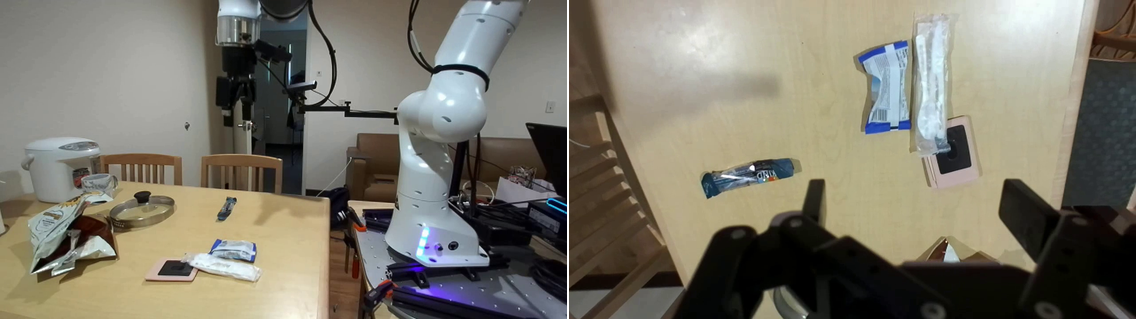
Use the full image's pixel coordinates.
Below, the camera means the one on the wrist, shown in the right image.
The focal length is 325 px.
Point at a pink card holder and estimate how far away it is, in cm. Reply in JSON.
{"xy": [966, 171], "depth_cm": 53.0}
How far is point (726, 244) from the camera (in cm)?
10.1
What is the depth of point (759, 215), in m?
0.61
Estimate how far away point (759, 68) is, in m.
0.50
